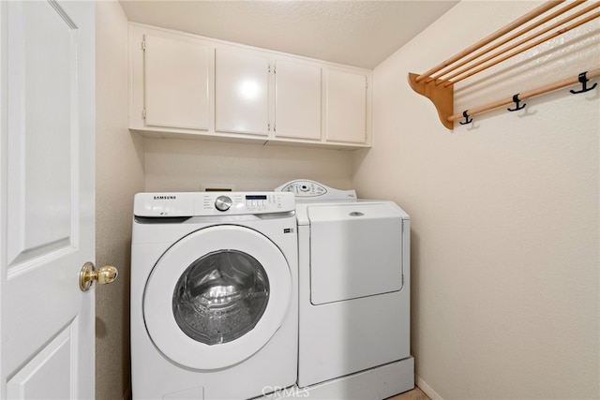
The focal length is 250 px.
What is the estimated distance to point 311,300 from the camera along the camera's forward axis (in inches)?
51.4

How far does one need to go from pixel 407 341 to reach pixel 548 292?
32.2 inches

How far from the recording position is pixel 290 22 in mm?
1483

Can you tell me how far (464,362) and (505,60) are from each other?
59.1 inches

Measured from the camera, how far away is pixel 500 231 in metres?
1.14

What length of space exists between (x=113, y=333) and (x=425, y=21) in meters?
2.43

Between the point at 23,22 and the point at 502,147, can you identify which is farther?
the point at 502,147

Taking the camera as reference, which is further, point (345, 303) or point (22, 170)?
point (345, 303)

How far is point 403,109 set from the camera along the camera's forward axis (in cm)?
171

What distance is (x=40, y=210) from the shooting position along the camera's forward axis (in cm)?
49

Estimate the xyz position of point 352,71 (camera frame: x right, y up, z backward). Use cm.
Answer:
(42, 104, -200)

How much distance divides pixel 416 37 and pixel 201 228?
1.77 metres

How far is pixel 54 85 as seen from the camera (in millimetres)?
538

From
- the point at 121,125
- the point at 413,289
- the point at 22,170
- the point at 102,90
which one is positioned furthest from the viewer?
the point at 413,289

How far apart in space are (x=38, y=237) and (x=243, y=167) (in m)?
1.59

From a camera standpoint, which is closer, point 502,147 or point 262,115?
point 502,147

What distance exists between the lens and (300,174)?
221cm

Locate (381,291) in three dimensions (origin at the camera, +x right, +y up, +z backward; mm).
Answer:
(476, -539, -1444)

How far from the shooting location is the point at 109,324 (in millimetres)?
1164

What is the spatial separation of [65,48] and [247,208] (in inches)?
31.7

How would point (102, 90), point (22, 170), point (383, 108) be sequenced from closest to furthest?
point (22, 170) → point (102, 90) → point (383, 108)

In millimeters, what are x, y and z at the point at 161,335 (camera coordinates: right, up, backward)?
(-591, -581, -1052)

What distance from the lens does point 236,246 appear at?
3.80 ft
